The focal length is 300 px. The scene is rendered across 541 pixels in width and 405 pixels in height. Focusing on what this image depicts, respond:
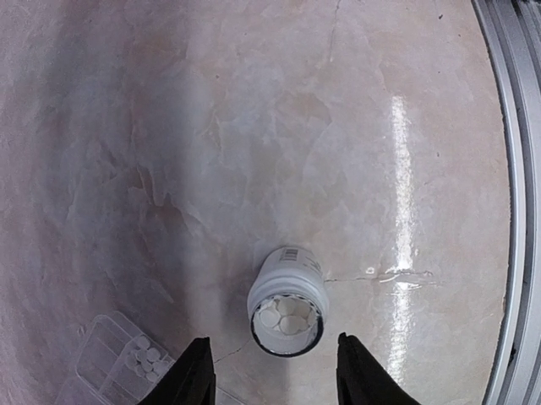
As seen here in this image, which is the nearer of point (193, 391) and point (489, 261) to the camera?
point (193, 391)

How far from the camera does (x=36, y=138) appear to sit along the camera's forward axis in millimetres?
172

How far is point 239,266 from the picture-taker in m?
0.155

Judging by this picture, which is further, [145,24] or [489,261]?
[145,24]

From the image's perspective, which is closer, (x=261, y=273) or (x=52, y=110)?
(x=261, y=273)

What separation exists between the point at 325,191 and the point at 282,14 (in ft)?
0.360

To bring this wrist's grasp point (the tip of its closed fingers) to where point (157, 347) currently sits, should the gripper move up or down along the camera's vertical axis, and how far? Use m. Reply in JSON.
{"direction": "down", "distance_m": 0.037}

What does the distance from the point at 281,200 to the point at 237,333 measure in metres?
0.077

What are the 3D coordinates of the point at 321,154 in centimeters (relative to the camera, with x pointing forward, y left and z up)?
(15.1, -2.6, 2.5)

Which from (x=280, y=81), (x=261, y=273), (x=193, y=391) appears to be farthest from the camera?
(x=280, y=81)

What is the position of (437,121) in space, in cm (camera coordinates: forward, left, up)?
(14.5, -9.3, 4.6)

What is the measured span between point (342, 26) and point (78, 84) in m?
0.180

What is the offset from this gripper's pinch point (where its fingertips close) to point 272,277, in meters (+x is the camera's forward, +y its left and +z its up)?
(0.016, 0.001, 0.023)

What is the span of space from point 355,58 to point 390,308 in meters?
0.139

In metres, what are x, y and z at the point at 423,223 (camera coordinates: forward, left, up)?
(0.145, -0.081, -0.011)

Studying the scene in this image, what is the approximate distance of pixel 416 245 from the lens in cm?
14.5

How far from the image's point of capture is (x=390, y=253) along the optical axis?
147mm

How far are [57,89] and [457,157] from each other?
27.0 centimetres

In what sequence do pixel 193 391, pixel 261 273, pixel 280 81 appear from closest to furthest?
pixel 193 391, pixel 261 273, pixel 280 81

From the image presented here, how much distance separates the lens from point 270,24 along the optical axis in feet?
0.511

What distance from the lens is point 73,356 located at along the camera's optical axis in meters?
0.165

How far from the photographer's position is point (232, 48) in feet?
0.517

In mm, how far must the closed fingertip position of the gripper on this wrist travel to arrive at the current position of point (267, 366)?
71

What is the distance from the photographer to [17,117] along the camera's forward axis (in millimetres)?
175

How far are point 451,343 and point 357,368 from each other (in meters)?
0.114

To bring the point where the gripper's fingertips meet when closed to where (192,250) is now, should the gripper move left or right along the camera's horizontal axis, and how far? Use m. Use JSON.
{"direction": "left", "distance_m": 0.044}

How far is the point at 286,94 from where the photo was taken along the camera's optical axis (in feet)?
0.505
